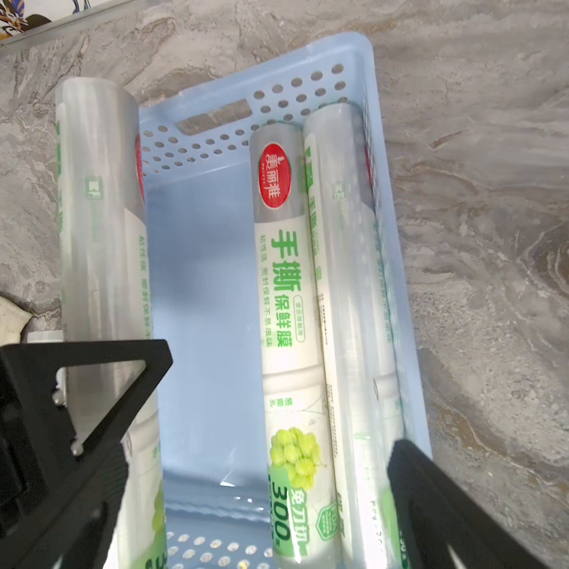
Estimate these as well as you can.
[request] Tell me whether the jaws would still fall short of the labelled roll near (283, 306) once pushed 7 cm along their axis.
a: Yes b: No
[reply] a: Yes
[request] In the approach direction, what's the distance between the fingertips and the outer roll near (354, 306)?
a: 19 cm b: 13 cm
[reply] b: 13 cm
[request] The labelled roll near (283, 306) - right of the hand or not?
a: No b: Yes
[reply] b: Yes
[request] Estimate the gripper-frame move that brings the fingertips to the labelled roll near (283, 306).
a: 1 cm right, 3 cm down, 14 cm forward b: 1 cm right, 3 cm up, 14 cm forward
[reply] a: 1 cm right, 3 cm down, 14 cm forward
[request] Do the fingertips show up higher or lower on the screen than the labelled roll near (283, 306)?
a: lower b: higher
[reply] a: lower
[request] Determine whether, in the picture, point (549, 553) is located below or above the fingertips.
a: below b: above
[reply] a: below
